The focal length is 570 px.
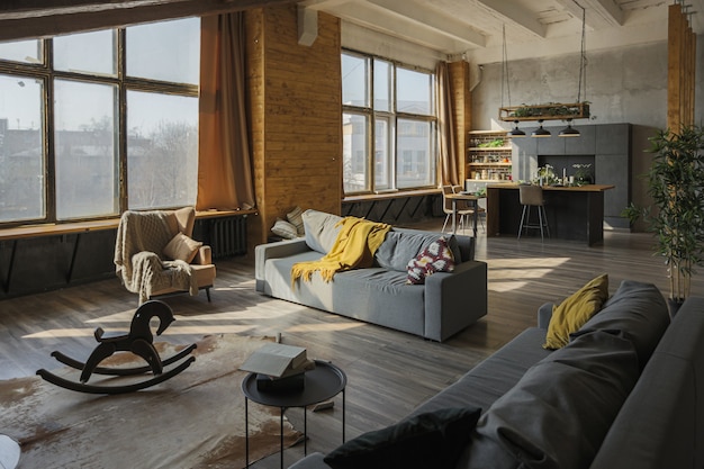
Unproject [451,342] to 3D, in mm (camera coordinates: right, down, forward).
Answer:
(801, 869, 4551)

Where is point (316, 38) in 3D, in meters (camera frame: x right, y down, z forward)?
(-0.55, -3.03, 8.77)

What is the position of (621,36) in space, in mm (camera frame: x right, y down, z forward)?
(5237, -3848, 10992)

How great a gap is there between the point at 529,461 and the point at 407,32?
11.2 m

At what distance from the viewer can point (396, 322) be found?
476 centimetres

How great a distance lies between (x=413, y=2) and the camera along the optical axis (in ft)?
33.0

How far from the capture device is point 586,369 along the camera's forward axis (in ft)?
5.97

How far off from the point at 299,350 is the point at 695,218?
12.3ft

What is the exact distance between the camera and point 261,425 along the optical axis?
312cm

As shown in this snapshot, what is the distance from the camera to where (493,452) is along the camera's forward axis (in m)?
1.40

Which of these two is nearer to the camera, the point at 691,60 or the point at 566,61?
the point at 691,60

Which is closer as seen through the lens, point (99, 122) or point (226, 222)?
point (99, 122)

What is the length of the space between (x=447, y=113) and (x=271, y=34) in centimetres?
597

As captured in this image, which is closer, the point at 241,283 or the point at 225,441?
the point at 225,441

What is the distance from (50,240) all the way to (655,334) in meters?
6.19

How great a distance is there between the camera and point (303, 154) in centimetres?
879

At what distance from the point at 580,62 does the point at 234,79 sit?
24.5ft

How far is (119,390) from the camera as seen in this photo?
351cm

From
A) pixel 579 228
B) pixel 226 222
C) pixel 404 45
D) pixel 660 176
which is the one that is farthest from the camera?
pixel 404 45

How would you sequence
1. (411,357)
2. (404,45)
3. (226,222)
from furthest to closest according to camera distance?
(404,45) → (226,222) → (411,357)

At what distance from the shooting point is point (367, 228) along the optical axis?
5.61m

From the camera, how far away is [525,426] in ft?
4.69

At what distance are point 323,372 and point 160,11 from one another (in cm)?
529
